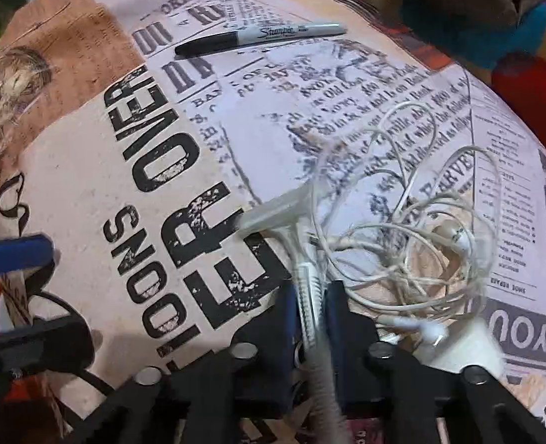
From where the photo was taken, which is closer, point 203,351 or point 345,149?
point 203,351

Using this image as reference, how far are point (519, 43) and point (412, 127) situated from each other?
176mm

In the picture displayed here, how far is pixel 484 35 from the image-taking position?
0.20 meters

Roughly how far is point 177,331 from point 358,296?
80mm

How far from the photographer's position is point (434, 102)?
0.16 metres

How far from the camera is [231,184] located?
15.3 centimetres

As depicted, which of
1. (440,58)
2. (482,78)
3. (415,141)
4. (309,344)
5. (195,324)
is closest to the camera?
(309,344)

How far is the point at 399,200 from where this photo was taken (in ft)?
0.46

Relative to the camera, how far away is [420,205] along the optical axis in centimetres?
13.7

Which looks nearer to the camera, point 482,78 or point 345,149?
point 345,149

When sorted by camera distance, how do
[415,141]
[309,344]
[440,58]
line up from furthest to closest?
[440,58]
[415,141]
[309,344]

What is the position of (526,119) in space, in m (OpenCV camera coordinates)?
(0.226, -0.094, 0.197)

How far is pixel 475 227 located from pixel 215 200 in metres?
0.13

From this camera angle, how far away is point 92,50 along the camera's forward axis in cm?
23.8

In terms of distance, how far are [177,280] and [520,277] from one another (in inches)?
6.63

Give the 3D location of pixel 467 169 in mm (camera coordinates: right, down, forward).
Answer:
(106, -29, 142)

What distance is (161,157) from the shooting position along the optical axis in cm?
16.6

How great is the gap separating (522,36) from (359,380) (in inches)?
11.84

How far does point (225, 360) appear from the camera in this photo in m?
0.08

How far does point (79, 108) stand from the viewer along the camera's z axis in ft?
0.66

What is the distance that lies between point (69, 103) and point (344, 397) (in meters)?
0.28

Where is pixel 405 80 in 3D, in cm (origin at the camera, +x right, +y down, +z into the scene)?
(8.4, -9.3, 17.2)

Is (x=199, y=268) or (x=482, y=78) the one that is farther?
(x=482, y=78)
